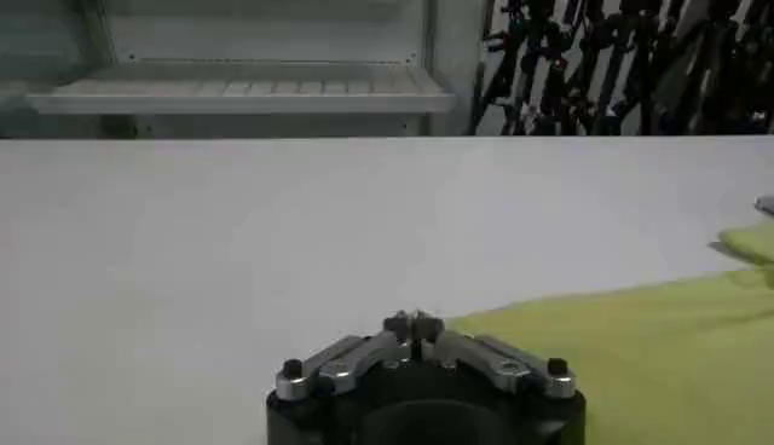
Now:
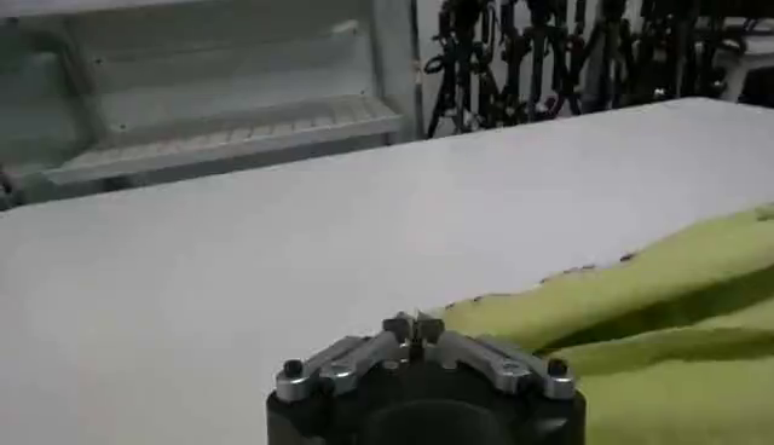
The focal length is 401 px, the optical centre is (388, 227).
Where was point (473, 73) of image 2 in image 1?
[543, 59]
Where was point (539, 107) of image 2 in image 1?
[608, 110]
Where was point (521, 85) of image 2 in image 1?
[593, 82]
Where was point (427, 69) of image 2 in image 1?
[487, 46]
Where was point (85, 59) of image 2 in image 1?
out of view
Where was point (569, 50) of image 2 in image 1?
[652, 49]
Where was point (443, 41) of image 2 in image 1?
[511, 16]
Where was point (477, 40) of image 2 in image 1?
[554, 20]
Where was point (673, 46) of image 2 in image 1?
out of view
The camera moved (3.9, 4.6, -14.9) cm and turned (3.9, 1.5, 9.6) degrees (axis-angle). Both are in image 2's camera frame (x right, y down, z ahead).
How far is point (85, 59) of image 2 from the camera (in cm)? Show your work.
Match in image 1: out of view, so can't triangulate
Estimated depth ≈ 118.9 cm
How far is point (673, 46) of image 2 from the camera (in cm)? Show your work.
Match in image 1: out of view, so can't triangulate
Estimated depth ≈ 135.7 cm
